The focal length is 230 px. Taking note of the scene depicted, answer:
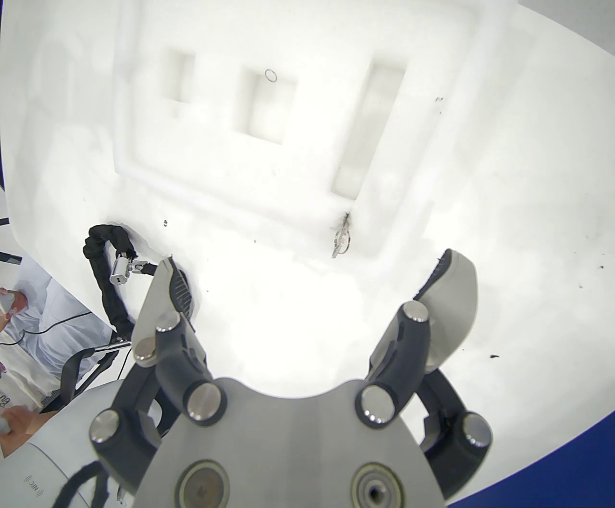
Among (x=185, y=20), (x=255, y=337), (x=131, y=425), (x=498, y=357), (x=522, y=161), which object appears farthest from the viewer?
(x=255, y=337)

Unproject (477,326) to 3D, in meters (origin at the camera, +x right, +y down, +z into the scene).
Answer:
(0.167, 0.081, 0.206)

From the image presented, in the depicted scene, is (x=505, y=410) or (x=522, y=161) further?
(x=505, y=410)

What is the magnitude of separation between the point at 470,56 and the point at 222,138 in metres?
0.191

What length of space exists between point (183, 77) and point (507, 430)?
489 millimetres

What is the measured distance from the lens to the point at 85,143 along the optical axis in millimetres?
307

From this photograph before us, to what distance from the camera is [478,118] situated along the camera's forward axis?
163mm

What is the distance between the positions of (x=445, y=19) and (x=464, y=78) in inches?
1.43

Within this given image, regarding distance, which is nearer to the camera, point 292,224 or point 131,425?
point 131,425

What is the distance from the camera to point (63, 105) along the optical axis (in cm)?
30.0

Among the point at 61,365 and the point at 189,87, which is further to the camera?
the point at 61,365

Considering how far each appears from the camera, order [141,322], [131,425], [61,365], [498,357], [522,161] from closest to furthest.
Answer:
[131,425] → [141,322] → [522,161] → [498,357] → [61,365]

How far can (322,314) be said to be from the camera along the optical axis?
10.26 inches

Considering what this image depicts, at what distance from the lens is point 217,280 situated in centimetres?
30.0

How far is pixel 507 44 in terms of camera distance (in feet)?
0.467

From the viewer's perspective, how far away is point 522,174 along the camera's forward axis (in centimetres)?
16.3

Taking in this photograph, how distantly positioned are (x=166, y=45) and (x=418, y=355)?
0.292 metres

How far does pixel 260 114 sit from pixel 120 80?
0.504ft

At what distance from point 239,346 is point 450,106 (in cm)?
35.1

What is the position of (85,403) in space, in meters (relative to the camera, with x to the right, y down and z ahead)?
(-0.432, 0.329, 0.418)

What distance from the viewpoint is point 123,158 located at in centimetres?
23.8

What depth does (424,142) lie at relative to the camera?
6.01 inches

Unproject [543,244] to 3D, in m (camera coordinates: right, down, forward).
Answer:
(0.197, 0.003, 0.171)
